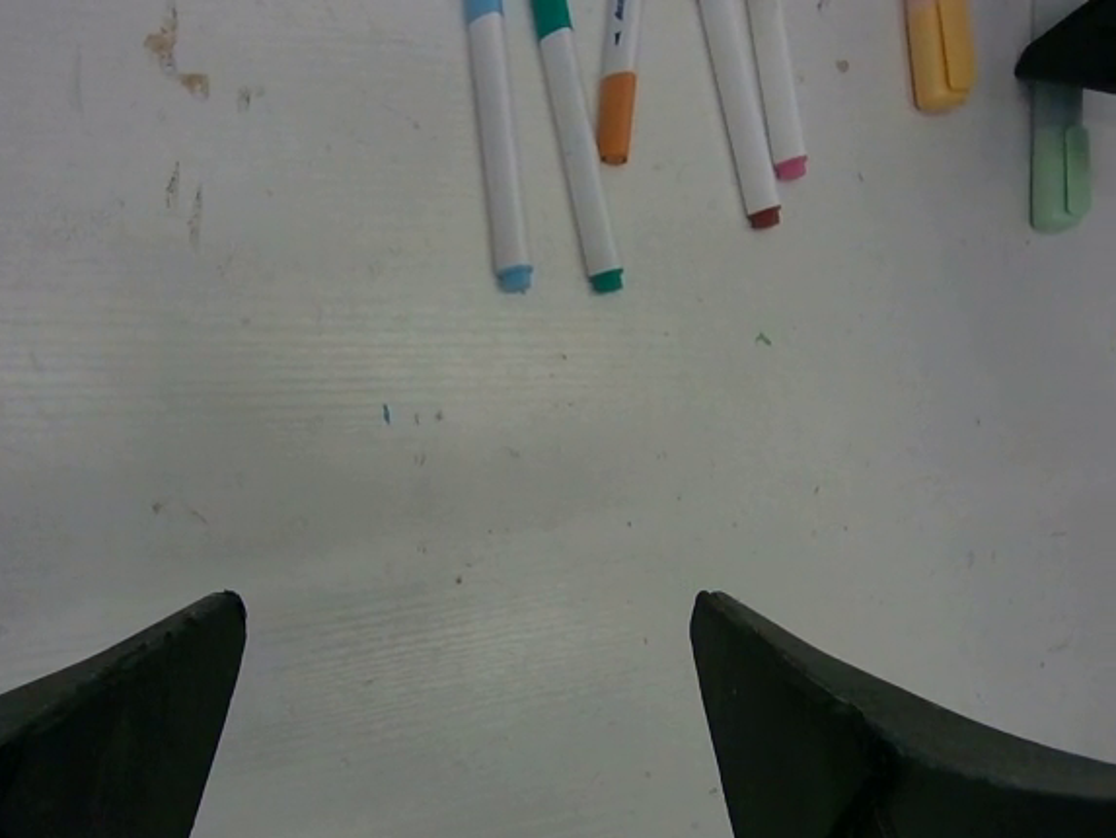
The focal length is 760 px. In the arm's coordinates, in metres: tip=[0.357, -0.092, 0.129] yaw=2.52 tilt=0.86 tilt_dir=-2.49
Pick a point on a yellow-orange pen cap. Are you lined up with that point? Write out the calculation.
Yellow-orange pen cap: at (616, 106)
Where the gripper would land if lowered straight down: (376, 534)
Gap right in the picture ~ 0.086 m
Gap up in the picture ~ 0.156 m
Picture right, in the arm's axes = (cos(yaw), sin(yaw)) = (cos(2.52), sin(2.52)) = (-0.813, 0.582)
Picture up, in the arm's axes = (-sin(yaw), cos(yaw)) = (-0.582, -0.813)
Move = gap right * picture right + gap up * picture up = 0.086 * (-0.813, 0.582) + 0.156 * (-0.582, -0.813) = (-0.161, -0.077) m
Target = tip + move = (0.357, -0.092) + (-0.161, -0.077) = (0.196, -0.169) m
Length of the move = sqrt((-0.161)**2 + (-0.077)**2) = 0.178 m
Lined up (within 0.02 m)? 0.178 >= 0.02, so no
